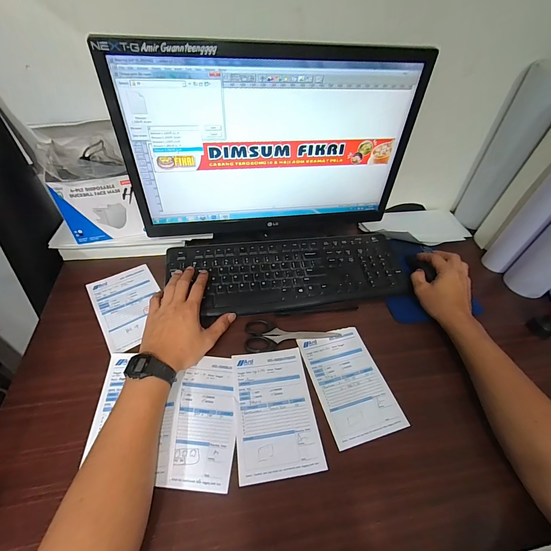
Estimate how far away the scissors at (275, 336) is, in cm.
47.4
